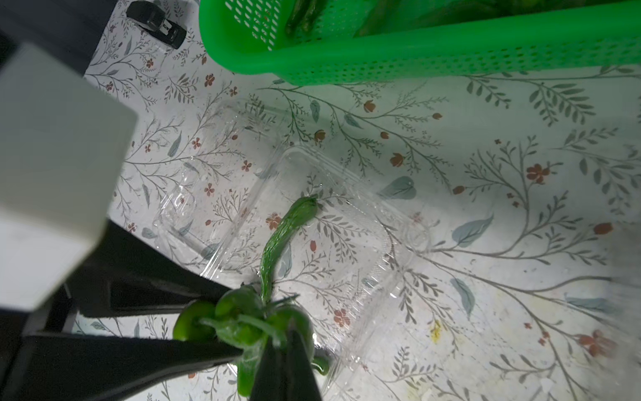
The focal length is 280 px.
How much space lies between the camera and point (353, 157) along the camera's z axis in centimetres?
27.1

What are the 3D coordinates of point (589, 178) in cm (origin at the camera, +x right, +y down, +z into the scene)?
(18.4, -1.5, 21.8)

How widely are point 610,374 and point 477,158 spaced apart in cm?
14.7

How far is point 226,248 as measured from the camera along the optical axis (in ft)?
0.98

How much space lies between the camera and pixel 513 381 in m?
0.21

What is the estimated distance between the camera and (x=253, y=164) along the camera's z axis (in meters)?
0.30

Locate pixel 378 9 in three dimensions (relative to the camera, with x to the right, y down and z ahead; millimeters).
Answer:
(50, -159, 251)

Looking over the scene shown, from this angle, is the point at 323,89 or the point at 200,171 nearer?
the point at 323,89

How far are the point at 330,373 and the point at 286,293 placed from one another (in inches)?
2.83

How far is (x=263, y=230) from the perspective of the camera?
28.7cm

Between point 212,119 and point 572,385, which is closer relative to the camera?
point 572,385

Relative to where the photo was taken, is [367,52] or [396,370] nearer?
[367,52]

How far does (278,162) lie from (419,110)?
0.14 m

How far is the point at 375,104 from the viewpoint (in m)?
0.27

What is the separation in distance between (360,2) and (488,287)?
268 millimetres

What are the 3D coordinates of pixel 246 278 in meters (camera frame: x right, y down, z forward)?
(-0.078, 0.074, 0.286)

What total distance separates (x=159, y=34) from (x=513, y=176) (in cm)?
44.4

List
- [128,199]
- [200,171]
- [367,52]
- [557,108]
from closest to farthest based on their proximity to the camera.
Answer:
1. [367,52]
2. [557,108]
3. [200,171]
4. [128,199]

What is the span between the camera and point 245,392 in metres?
0.14

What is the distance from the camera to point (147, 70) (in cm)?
38.6

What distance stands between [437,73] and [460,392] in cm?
22.7

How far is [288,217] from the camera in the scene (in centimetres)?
27.0

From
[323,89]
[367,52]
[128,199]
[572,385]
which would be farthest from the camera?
[128,199]
